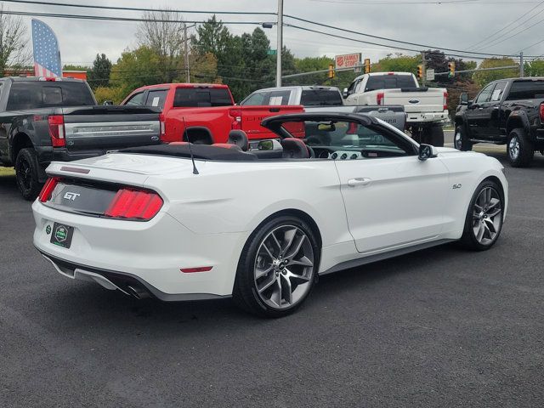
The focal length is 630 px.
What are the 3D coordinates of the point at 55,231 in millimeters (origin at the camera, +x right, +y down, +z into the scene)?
(-1478, 189, 4273)

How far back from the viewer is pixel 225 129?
12.5 m

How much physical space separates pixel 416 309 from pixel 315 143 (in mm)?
1981

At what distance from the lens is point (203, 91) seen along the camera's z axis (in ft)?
45.0

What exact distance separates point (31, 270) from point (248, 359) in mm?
2914

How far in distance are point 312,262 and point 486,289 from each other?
1.53 m

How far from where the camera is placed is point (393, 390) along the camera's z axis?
128 inches

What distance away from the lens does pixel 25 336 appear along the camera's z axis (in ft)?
13.3

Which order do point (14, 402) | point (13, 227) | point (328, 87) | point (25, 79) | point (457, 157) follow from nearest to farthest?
1. point (14, 402)
2. point (457, 157)
3. point (13, 227)
4. point (25, 79)
5. point (328, 87)

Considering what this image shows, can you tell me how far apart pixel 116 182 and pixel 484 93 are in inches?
539

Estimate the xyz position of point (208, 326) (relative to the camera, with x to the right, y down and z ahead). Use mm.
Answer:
(-428, 830, 4227)

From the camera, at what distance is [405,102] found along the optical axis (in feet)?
56.9

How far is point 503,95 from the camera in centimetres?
1491

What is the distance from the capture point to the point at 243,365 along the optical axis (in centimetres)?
360

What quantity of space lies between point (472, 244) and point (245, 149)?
2.43 metres

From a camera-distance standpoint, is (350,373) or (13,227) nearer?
(350,373)

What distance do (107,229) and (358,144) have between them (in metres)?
2.57

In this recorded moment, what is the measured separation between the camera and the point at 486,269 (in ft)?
18.5

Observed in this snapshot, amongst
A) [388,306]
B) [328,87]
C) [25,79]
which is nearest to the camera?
[388,306]

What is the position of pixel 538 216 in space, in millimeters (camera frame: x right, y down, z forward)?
(3521, 163, 8266)

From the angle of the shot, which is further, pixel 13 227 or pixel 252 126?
pixel 252 126

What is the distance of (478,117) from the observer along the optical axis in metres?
15.8

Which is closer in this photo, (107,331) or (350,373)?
(350,373)
